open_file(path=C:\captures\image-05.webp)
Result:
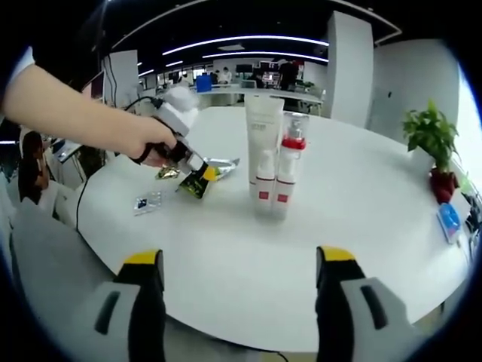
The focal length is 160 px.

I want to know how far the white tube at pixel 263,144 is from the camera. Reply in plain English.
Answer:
0.24 meters or so.
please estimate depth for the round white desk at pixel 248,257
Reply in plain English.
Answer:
About 0.21 meters.
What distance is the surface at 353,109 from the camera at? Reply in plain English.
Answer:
Somewhere near 1.91 meters.
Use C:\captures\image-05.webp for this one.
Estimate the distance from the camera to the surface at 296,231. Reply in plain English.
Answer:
That's 0.24 meters.
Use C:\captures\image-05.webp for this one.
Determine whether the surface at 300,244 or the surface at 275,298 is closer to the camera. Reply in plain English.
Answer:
Looks like the surface at 275,298.
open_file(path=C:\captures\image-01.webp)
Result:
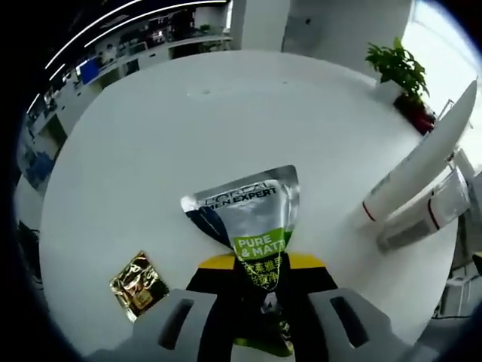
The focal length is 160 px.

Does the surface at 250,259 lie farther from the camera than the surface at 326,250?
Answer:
no
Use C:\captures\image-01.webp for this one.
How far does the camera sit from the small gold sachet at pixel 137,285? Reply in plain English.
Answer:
The small gold sachet at pixel 137,285 sits about 0.09 meters away.
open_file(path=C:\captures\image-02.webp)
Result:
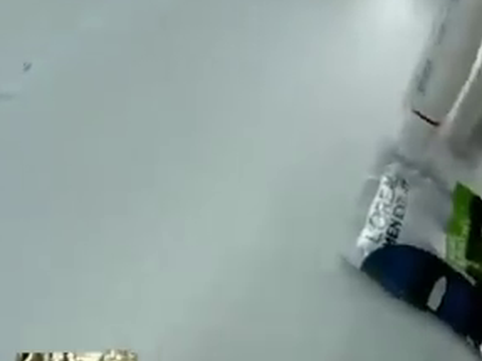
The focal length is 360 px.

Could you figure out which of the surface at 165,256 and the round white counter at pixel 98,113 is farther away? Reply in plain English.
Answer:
That would be the round white counter at pixel 98,113.
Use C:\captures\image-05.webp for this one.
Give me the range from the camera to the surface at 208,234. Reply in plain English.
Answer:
Its depth is about 0.24 meters.
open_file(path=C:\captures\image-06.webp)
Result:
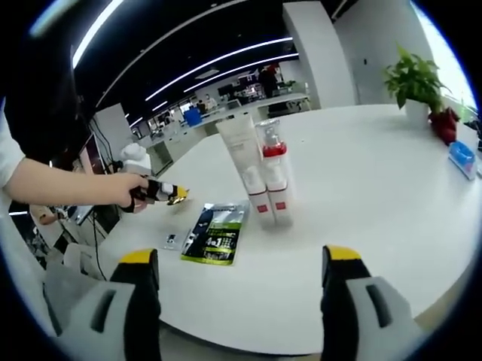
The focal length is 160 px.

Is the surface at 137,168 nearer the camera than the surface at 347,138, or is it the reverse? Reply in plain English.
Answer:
That's the surface at 137,168.
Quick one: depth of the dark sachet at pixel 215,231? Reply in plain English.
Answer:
I'd say 0.30 meters.
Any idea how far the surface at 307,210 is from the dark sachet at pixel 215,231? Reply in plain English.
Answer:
Looks like 0.18 meters.
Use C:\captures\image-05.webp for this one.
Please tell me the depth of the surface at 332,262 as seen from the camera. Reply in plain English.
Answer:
Its depth is about 0.08 meters.
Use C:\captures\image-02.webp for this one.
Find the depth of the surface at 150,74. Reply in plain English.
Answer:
0.28 meters.
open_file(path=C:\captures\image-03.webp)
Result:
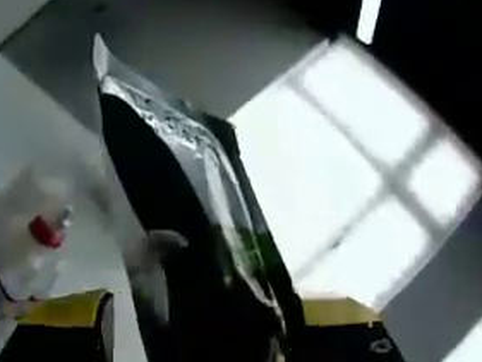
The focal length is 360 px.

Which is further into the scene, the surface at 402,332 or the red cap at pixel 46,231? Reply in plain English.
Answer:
The surface at 402,332 is the more distant one.
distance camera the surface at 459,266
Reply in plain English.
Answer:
Its depth is about 2.15 meters.
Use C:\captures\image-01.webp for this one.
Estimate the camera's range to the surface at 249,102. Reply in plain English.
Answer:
The depth is 0.26 meters.
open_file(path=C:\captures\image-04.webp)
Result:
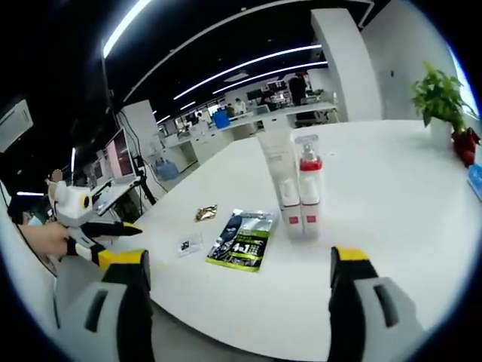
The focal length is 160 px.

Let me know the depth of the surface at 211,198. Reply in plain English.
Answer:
Roughly 0.51 meters.
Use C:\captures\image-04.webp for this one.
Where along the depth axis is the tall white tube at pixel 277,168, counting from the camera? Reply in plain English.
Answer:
Roughly 0.26 meters from the viewpoint.
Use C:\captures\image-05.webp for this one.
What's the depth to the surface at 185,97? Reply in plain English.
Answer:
I'd estimate 0.22 meters.
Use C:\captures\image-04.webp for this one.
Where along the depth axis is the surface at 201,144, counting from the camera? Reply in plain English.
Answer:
Close to 3.02 meters.
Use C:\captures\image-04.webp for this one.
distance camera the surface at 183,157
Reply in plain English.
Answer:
I'd say 3.81 meters.
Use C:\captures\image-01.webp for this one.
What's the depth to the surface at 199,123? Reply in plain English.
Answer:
Roughly 0.21 meters from the viewpoint.
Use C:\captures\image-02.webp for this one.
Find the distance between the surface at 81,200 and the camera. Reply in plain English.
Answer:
Roughly 0.19 meters.
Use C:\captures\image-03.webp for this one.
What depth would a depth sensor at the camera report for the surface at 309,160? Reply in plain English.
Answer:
Around 2.46 meters.
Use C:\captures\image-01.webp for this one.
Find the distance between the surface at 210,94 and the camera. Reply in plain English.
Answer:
The camera is 0.27 meters from the surface at 210,94.
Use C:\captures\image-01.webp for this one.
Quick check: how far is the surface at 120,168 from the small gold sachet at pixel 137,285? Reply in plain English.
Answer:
It comes to 0.15 meters.
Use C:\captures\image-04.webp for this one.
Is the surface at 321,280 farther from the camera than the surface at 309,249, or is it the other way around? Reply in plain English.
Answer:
The surface at 309,249 is the farther one.
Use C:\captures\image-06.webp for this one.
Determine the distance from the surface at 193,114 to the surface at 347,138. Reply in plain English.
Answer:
About 2.86 meters.
